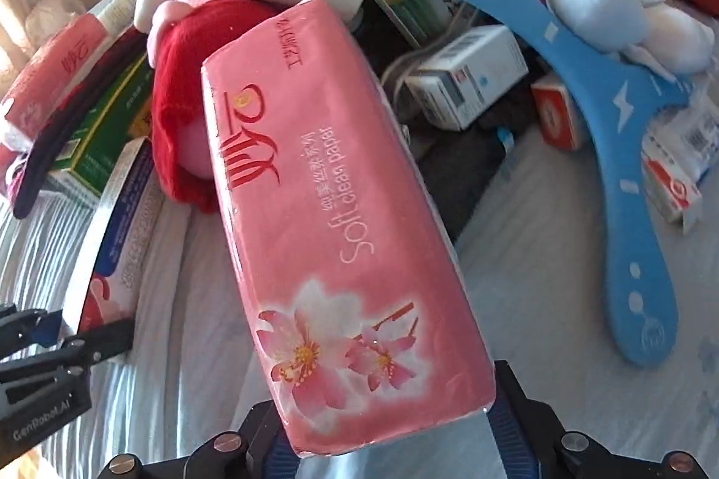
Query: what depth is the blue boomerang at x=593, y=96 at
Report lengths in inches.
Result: 6.7
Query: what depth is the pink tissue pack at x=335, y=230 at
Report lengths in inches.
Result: 3.1
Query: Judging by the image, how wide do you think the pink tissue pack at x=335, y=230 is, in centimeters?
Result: 4.8
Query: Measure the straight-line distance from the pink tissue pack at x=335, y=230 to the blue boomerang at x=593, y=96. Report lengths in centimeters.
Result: 17.2
